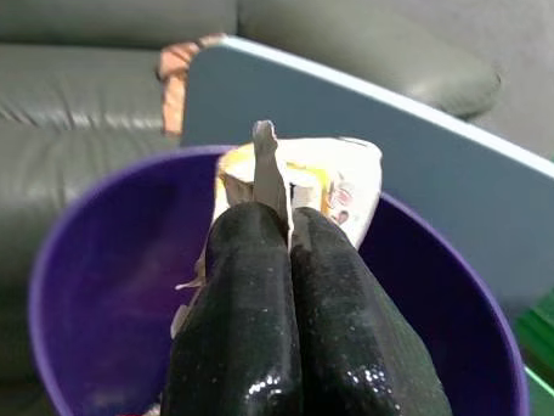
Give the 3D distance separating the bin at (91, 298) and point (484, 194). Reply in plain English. Best guess: 0.317 m.
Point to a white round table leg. I can't find the white round table leg in this picture.
